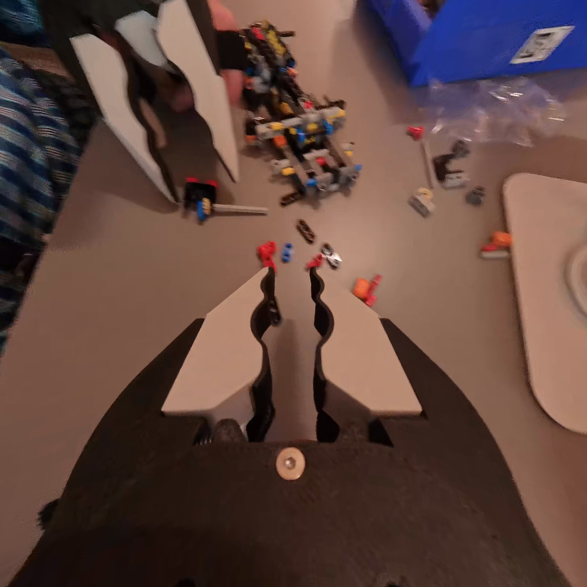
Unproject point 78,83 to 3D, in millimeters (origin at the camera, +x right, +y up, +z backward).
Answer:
(-140, 137, -160)

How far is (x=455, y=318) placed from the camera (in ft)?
0.646

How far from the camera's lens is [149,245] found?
0.198 m

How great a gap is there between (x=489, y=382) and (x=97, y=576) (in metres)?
0.230

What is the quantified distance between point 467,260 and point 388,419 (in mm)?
207

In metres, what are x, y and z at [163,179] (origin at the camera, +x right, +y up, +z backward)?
(-0.100, 0.087, -0.189)

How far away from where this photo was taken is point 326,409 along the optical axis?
0.075 metres

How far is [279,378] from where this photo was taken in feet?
0.574

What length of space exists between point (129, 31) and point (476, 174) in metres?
0.304

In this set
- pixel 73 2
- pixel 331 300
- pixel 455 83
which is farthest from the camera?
pixel 455 83

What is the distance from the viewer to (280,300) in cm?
19.2

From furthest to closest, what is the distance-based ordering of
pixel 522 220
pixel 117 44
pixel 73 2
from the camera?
pixel 522 220 > pixel 117 44 > pixel 73 2

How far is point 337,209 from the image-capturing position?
0.726 feet

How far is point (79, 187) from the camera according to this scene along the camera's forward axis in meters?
0.209

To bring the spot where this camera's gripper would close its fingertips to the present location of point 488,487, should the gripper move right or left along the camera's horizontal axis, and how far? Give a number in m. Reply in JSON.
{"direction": "right", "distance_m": 0.039}

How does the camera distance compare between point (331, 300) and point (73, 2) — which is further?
point (73, 2)

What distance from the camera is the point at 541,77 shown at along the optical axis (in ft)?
0.968

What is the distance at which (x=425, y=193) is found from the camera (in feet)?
0.756

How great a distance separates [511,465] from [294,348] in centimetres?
16.6

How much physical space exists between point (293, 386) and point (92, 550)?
0.141 m

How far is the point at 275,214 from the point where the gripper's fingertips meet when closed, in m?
0.084

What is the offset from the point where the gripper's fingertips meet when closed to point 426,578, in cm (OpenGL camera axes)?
(1.9, -5.8, 11.5)

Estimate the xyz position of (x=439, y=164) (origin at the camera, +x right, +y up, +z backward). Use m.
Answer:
(0.139, 0.123, -0.235)

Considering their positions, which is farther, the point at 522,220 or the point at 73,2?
the point at 522,220

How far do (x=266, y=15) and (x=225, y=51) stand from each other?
188 mm

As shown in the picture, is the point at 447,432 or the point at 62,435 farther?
the point at 62,435

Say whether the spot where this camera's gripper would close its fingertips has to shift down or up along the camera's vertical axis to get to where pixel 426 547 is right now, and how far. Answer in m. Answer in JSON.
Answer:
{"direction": "down", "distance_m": 0.056}
